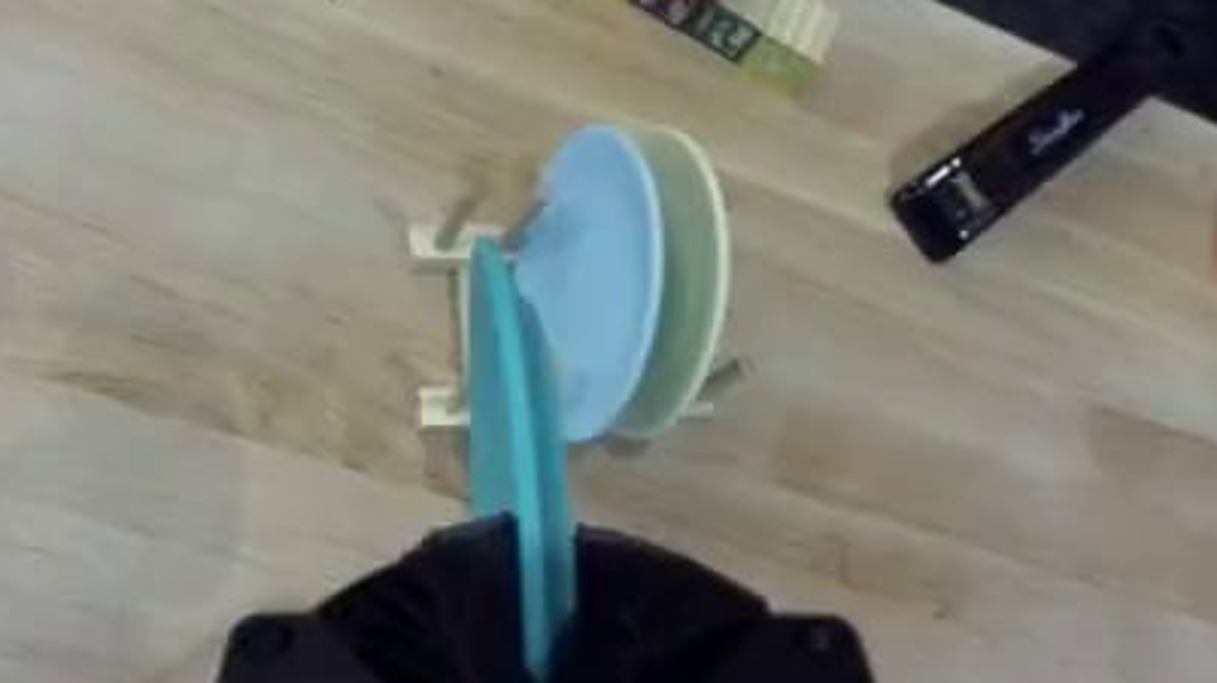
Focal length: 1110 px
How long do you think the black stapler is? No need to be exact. 146 millimetres
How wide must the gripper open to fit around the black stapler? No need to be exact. 34 millimetres
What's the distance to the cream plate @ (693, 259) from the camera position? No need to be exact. 381 millimetres
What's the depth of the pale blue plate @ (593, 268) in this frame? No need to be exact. 399 millimetres
